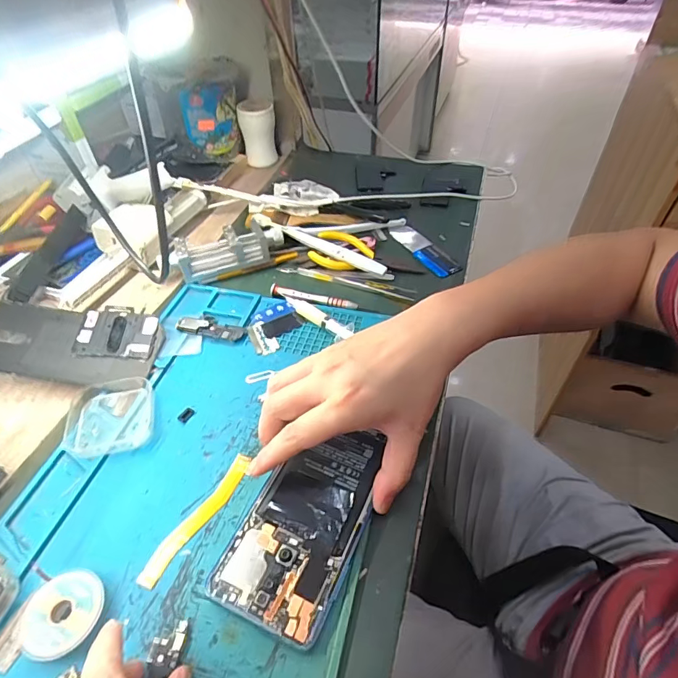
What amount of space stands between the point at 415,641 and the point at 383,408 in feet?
0.98

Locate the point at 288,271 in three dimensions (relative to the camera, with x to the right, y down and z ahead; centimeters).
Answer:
(-5.7, -7.7, 49.7)

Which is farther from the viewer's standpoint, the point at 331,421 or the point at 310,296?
the point at 310,296

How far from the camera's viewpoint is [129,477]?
326 mm

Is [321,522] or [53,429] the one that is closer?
[321,522]

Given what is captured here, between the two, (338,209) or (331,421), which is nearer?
(331,421)

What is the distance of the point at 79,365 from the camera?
38.5 centimetres

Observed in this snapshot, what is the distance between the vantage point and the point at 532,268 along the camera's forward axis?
342 mm

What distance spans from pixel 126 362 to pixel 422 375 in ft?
0.88

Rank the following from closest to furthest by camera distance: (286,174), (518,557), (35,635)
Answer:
(35,635)
(518,557)
(286,174)

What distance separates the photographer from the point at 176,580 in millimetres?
278

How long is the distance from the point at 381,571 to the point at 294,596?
5.7cm

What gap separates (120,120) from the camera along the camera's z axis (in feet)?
2.35

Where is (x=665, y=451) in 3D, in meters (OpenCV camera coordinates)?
(0.846, 0.292, 1.129)

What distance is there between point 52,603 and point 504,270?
380mm

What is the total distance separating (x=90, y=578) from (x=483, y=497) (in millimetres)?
470

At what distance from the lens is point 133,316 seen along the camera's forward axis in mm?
419

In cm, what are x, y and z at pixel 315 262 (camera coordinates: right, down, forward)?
(-2.6, -8.7, 49.5)

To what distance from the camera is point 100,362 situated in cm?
39.0

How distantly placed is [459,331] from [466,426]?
37.8cm

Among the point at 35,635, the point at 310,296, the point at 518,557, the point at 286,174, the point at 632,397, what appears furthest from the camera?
the point at 632,397

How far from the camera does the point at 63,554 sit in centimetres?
28.9

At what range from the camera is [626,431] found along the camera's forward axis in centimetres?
116.0
